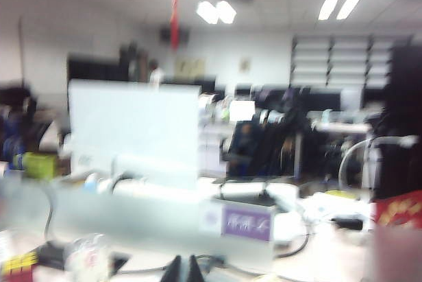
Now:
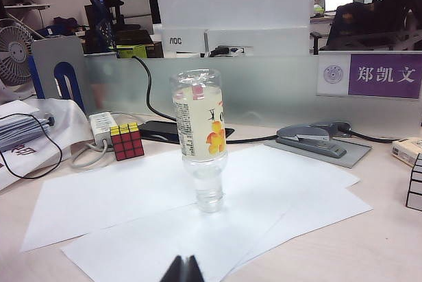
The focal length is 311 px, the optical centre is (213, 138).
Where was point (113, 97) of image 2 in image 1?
[11, 213]
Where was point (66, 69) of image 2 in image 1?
out of view
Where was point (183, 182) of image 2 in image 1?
out of view
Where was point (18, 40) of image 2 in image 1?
out of view
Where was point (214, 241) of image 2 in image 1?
out of view
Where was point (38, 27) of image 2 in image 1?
out of view
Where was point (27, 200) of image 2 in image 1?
out of view
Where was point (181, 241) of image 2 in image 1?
out of view
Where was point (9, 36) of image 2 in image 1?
out of view
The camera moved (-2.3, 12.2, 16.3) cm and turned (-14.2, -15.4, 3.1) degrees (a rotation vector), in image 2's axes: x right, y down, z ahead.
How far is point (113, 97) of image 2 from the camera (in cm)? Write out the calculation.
Match in image 1: (11, 213)
Lens distortion: small
With the camera's turn undone = (11, 213) rotated by (14.2, 15.4, -3.1) degrees = (120, 137)
Shift in y = 137 − 97 = 40 px
Pixels from centre = 137 − 138 = -1 px
Depth = (focal length × move down − pixels from centre × move ahead) / shift = (311 × 12.2 − (-1) × 16.3) / 40 = (3794.2 − (-16.3)) / 40 = 3810.5 / 40 = 95.3 cm
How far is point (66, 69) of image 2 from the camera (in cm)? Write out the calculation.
Match in image 1: out of view, so can't triangulate
Depth by eye ≈ 90.1 cm
